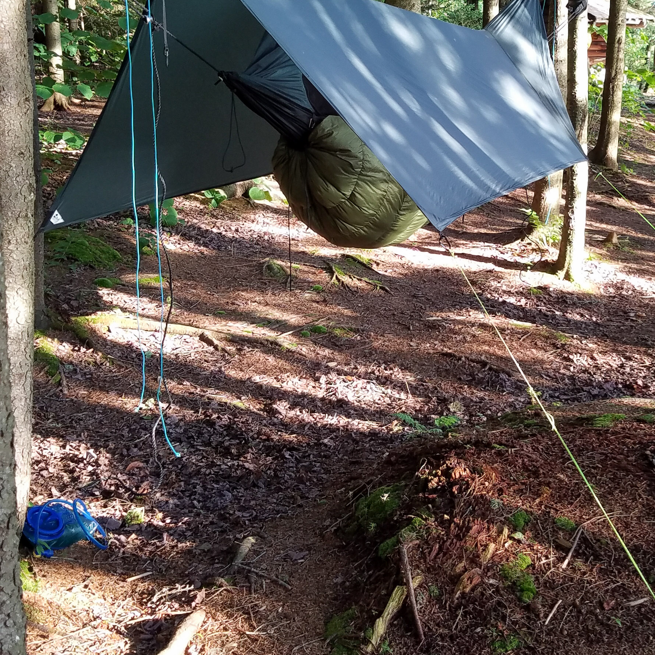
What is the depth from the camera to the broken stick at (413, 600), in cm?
295.3
